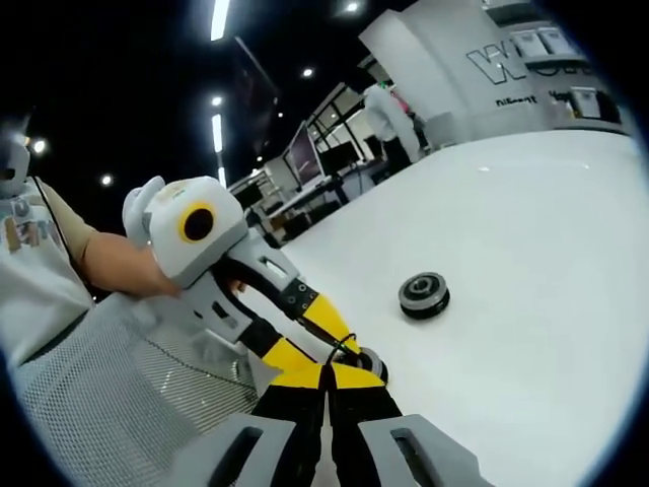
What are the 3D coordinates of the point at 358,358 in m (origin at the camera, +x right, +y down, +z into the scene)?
(0.021, 0.069, 0.134)

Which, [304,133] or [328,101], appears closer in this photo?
[304,133]

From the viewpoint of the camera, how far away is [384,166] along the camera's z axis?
74.55 inches

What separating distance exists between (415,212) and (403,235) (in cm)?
8.1

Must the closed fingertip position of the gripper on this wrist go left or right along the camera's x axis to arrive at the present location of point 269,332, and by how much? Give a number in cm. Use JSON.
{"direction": "left", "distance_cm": 4.1}

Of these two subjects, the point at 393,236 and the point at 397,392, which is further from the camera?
the point at 393,236

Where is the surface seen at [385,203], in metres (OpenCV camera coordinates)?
(0.138, -0.127, 0.485)

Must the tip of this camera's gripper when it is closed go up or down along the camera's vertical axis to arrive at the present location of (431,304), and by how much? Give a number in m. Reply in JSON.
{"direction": "up", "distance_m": 0.026}

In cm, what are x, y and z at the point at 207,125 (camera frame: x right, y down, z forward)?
(-166.0, -182.6, 222.2)

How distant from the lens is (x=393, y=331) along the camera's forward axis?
0.165 m

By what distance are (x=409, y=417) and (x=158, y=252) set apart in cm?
15.6

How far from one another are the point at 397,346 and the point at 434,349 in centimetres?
3.1

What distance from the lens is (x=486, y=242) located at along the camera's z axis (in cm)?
18.5

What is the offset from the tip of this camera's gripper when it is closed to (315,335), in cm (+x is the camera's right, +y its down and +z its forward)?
(-1.2, -0.6, 2.0)

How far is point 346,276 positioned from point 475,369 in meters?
0.206

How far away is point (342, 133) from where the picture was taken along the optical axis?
3595 millimetres

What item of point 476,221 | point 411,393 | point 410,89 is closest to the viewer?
point 411,393

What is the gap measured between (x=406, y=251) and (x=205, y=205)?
0.229m

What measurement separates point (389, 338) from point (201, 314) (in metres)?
0.145

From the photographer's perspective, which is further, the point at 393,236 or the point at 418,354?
the point at 393,236

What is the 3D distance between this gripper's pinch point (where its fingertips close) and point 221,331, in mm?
76

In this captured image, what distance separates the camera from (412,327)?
158mm

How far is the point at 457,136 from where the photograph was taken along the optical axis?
1.556m

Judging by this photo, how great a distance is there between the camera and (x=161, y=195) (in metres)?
0.118

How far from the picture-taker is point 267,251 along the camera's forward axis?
164mm

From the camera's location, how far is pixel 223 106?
2.025 m

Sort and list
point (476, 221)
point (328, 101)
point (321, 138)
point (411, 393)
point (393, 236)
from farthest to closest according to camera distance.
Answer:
point (321, 138)
point (328, 101)
point (393, 236)
point (476, 221)
point (411, 393)
